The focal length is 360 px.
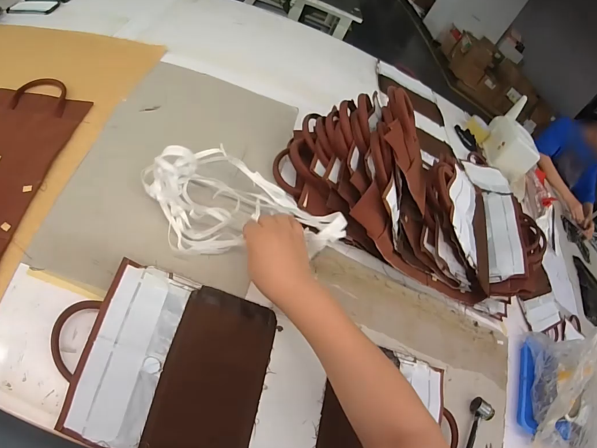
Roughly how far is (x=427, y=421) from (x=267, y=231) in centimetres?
28.3

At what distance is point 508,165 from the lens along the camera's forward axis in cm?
103.8

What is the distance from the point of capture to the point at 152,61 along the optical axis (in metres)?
0.69

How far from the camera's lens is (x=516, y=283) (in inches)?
24.36

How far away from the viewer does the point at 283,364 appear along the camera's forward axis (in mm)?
434

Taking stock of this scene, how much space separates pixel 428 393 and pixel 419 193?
0.32m

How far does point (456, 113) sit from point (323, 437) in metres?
1.22

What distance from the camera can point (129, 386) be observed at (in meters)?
0.33

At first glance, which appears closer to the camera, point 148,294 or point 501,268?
point 148,294

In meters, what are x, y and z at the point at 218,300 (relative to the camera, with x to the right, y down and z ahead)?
(-0.103, 0.100, 0.445)

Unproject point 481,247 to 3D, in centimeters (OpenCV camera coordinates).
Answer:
(36.2, 3.3, 63.3)

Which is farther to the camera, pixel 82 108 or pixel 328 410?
pixel 82 108

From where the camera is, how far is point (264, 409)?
0.39 metres

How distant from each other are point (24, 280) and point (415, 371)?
0.58 metres

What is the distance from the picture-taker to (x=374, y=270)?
59.9cm

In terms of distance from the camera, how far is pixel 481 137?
1.13 m

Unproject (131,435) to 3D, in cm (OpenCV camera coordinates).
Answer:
(-17.2, 22.5, 29.9)

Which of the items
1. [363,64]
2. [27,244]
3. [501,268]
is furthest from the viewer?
[363,64]

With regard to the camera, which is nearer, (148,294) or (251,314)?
(148,294)

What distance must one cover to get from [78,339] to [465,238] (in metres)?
0.62

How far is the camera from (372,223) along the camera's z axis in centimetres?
54.5

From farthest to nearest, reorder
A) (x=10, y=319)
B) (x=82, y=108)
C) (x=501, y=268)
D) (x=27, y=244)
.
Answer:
(x=501, y=268) > (x=82, y=108) > (x=27, y=244) > (x=10, y=319)

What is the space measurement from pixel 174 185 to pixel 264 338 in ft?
0.78
